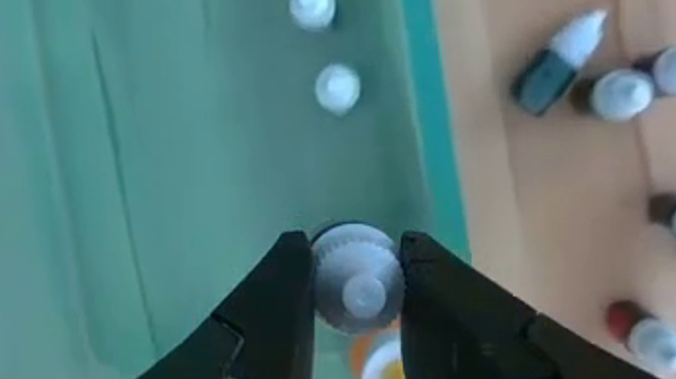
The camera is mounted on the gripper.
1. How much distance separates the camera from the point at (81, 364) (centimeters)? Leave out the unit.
30.4
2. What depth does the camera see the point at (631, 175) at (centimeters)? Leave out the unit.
28.0
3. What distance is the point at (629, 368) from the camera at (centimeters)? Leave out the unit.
6.7
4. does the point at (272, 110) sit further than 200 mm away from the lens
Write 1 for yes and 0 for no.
1
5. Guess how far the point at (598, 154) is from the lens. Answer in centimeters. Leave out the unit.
28.0
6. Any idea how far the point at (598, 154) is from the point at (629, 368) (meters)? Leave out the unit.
0.231
